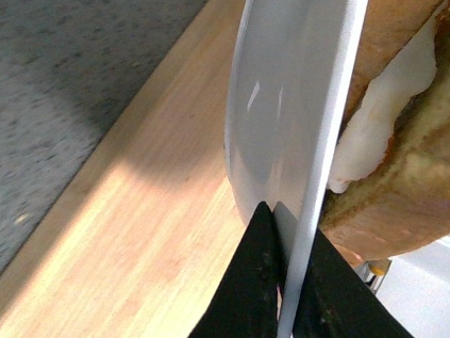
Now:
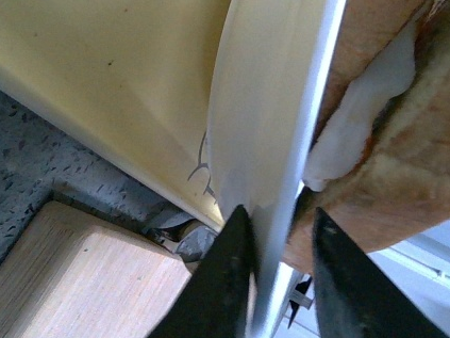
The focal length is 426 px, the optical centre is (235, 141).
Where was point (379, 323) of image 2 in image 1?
on the gripper
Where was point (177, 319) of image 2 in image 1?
on the gripper
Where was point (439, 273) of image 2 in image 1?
out of view
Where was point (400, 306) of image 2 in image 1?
on the gripper
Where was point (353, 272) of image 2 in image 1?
on the gripper
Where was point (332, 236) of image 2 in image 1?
on the gripper
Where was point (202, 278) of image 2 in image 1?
on the gripper
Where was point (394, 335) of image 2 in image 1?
on the gripper
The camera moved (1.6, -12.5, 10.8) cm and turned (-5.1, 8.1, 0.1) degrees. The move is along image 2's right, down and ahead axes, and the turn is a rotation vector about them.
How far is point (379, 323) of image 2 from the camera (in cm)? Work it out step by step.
Same point in image 1: it moves with the camera, so can't triangulate
Depth ≈ 6.6 cm
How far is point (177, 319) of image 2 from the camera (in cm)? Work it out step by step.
Same point in image 1: it moves with the camera, so can't triangulate
Depth ≈ 6.5 cm
